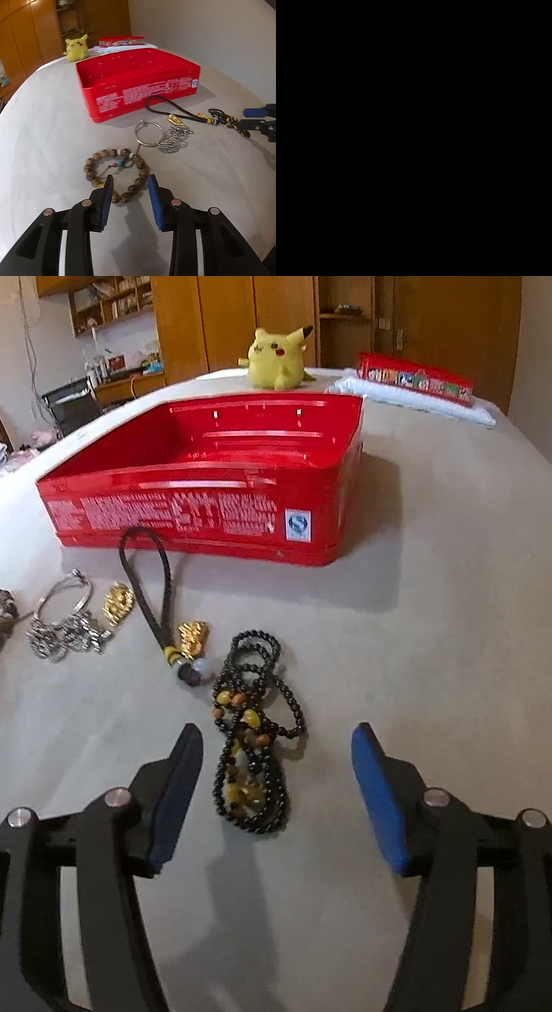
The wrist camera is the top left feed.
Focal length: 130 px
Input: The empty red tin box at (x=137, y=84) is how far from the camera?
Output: 19.9 cm
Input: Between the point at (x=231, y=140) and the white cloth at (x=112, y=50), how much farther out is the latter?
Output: 42.1 cm
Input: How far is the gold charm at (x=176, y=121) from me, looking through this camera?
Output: 20.6 cm
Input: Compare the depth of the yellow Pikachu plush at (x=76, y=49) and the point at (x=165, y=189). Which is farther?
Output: The yellow Pikachu plush at (x=76, y=49)
